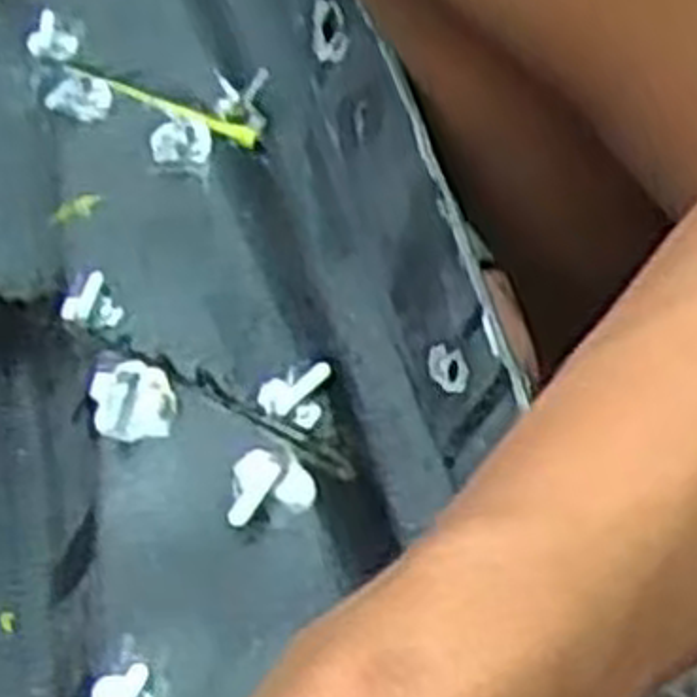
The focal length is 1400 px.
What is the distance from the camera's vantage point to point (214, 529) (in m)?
0.358

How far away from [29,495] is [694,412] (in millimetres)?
219

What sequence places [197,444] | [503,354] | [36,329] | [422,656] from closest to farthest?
[422,656] < [503,354] < [197,444] < [36,329]

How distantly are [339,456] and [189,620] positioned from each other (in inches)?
2.66

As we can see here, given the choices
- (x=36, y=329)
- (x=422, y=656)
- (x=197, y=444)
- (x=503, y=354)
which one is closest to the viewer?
(x=422, y=656)

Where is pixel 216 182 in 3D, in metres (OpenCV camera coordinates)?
(-0.043, -0.054, 0.449)

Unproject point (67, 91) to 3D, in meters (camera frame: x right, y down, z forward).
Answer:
(-0.096, -0.088, 0.472)

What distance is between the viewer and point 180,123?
45.7cm

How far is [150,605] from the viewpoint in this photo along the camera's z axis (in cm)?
35.1

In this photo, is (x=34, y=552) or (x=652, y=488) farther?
(x=34, y=552)

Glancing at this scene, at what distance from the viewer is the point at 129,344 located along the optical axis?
0.427 metres

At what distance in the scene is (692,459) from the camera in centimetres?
23.6

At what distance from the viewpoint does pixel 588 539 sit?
0.231 metres

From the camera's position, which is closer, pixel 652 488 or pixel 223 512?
pixel 652 488

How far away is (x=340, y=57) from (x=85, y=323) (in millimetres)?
114

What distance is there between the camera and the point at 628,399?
24.3 centimetres

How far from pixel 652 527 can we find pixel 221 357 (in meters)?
0.206

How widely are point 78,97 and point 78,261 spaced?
0.213ft

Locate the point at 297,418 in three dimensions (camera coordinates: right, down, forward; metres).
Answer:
(-0.015, 0.020, 0.401)

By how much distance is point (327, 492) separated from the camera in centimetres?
36.9

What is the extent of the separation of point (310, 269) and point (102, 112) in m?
0.098

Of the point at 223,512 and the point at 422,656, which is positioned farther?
the point at 223,512

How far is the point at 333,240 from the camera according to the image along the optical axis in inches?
17.70
